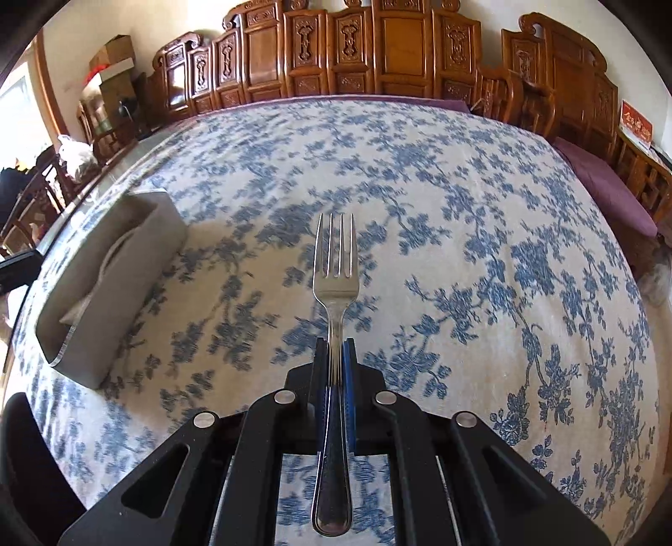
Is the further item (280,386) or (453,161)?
(453,161)

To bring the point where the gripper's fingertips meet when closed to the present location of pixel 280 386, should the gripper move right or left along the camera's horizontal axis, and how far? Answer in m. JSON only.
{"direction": "left", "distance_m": 0.034}

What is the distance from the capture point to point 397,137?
1.124 feet

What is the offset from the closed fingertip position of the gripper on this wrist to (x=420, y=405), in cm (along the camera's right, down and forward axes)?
(4.8, 3.4, 0.3)

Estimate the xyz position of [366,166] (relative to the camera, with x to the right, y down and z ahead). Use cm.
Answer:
(3.7, -13.8, 28.3)

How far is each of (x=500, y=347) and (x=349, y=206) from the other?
0.182 meters

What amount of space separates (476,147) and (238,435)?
44.3cm

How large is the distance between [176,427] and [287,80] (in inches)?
55.71

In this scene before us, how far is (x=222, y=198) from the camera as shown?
28.2cm

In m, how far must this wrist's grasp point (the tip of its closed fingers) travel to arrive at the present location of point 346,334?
0.036

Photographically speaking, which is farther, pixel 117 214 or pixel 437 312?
pixel 117 214

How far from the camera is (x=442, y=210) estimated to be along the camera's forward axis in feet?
0.754

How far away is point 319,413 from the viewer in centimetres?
7.5

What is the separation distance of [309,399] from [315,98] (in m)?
1.235

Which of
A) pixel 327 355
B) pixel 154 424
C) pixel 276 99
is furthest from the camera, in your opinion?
pixel 276 99

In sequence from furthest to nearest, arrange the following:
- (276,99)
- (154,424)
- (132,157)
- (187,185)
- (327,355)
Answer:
(276,99)
(132,157)
(187,185)
(154,424)
(327,355)

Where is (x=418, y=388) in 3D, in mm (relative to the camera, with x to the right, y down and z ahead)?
(50, 62, 138)

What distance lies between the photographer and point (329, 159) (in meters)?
0.307

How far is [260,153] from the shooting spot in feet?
1.150

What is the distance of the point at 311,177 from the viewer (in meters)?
0.284

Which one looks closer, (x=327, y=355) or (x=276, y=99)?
(x=327, y=355)

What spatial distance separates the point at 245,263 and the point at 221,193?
0.459ft

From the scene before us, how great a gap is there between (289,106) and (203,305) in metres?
0.562

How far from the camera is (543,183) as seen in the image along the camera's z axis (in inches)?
10.25

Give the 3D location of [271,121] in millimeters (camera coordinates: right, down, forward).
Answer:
(-130, -338, 452)

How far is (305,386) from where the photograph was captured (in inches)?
3.55

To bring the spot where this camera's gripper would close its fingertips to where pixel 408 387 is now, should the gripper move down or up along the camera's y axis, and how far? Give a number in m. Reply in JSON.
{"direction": "down", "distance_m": 0.025}
